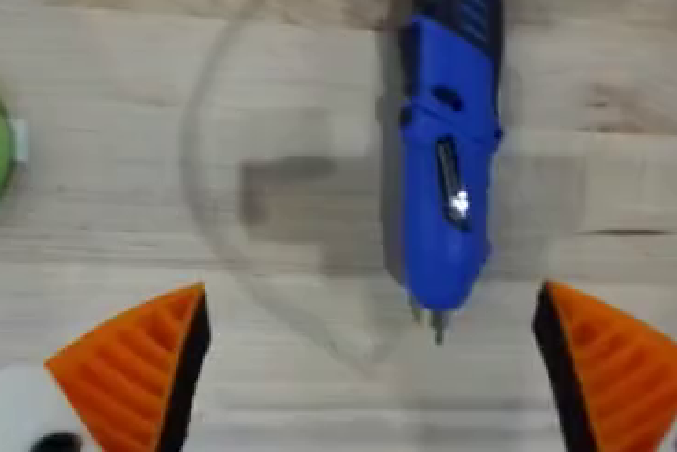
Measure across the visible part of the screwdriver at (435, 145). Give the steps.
Physical size ≈ 5.0 cm
Edge pixels: (400, 145), (496, 145)
Size in pixels = 496 - 400 = 96 px
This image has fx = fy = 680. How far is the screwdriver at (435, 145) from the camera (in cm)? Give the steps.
Depth = focal length × physical size / size in pixels = 680 × 5.0 / 96 = 35.4 cm
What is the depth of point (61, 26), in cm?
34.5
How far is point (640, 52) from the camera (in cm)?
37.7
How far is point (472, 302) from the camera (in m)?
0.411
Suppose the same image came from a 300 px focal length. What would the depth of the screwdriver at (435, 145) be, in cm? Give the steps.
Depth = focal length × physical size / size in pixels = 300 × 5.0 / 96 = 15.6 cm
